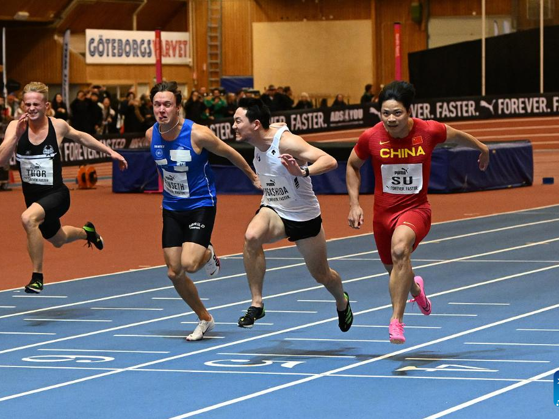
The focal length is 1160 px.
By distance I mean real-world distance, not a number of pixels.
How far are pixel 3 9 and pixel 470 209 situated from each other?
2275 centimetres

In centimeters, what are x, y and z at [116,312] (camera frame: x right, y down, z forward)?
(-148, 93, 1055)

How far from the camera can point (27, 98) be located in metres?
10.5

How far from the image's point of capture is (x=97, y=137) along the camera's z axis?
29.2 metres

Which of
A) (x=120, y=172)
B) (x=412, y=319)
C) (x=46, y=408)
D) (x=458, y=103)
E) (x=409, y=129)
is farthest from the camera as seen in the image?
(x=458, y=103)

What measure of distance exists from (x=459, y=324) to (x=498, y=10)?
36.8 metres

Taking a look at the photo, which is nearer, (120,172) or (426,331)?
(426,331)

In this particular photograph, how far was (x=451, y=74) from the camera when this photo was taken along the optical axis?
4357cm

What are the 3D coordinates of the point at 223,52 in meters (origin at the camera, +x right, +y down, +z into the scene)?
(-2.35, -6.54, 48.55)

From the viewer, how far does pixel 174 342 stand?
902 centimetres

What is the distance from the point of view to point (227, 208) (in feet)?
70.2

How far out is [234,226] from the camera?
18429mm

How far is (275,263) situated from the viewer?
551 inches

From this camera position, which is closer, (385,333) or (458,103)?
(385,333)

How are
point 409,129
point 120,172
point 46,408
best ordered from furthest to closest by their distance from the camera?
point 120,172, point 409,129, point 46,408

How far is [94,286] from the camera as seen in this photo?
12284 millimetres

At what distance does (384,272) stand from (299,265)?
1.15 meters

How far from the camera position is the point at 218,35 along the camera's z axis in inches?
1882

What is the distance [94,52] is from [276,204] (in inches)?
1335

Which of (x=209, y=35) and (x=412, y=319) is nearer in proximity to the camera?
(x=412, y=319)

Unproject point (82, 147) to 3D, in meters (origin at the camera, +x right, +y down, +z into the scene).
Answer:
(-5.10, -1.61, 30.24)

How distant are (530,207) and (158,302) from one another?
11154 mm

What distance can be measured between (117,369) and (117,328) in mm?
1745
